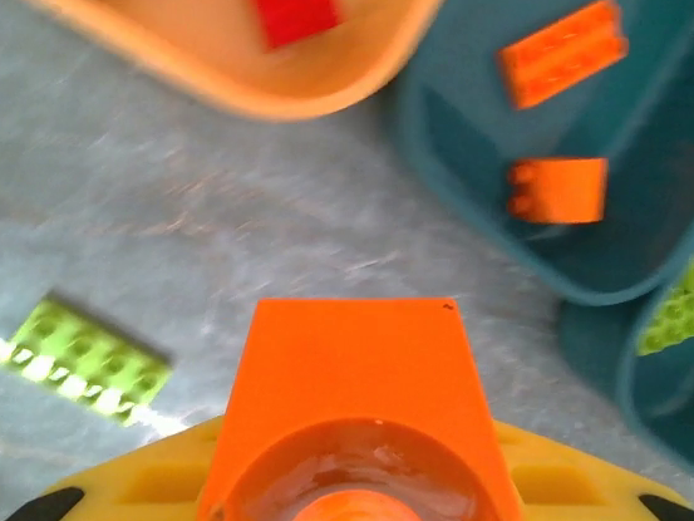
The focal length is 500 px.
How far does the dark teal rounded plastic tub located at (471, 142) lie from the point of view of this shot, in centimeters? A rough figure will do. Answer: 25 cm.
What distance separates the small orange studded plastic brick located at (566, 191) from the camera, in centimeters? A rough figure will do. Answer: 24 cm.
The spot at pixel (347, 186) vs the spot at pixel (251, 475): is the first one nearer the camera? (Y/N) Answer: N.
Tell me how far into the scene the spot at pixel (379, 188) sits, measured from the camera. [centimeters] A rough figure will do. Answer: 25 cm.
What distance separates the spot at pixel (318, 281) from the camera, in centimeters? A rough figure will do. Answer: 25 cm.
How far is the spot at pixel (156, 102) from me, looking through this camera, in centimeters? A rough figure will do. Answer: 21 cm.
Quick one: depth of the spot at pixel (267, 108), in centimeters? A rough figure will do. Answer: 16 cm.
